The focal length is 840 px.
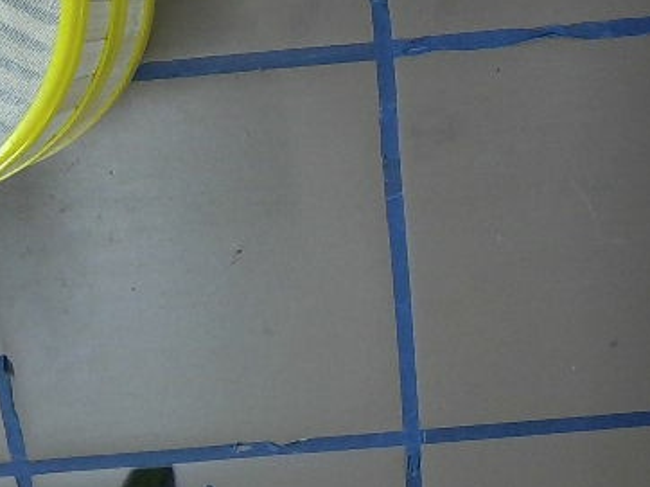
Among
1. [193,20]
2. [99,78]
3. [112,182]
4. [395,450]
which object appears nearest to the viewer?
[99,78]

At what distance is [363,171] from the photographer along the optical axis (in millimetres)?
473

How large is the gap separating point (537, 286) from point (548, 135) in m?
0.09

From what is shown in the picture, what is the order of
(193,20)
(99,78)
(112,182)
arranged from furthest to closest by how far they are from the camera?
(112,182), (193,20), (99,78)

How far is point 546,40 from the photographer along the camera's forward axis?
446mm

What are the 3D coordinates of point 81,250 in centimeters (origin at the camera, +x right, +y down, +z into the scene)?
(-14.2, 0.4, 49.6)

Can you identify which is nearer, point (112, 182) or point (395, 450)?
point (112, 182)

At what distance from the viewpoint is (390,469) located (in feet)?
1.74

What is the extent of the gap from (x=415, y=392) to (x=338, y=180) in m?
0.14

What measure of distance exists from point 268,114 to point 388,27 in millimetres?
82

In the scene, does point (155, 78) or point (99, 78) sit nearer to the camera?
point (99, 78)

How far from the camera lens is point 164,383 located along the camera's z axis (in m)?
0.52

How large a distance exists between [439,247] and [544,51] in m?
0.13

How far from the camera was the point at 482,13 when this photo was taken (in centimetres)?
44.3

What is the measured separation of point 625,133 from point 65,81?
29.9cm

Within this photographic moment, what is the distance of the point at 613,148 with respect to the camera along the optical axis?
46.2 cm

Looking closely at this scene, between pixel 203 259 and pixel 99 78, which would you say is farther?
pixel 203 259

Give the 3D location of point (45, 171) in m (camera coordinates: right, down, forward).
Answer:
(-0.159, -0.041, 0.482)

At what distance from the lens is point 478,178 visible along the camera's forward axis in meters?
0.47

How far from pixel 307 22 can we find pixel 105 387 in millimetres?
252

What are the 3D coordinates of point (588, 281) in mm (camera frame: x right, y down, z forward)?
(154, 22, 487)

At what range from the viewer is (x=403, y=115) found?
0.46 m

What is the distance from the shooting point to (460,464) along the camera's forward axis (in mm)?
526
